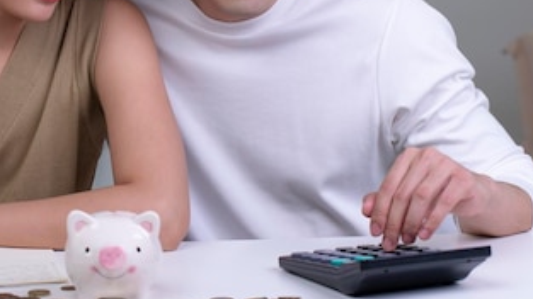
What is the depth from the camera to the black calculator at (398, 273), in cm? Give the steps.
Opposite edges: (278, 260), (486, 260)
Physical size parallel to the image plane ≈ 19.8 cm
Size in pixels = 486 - 278 = 208 px
Focal length ≈ 1400 px
Distance from the camera = focal length * physical size / size in pixels = 1400 * 19.8 / 208 = 133.3 cm
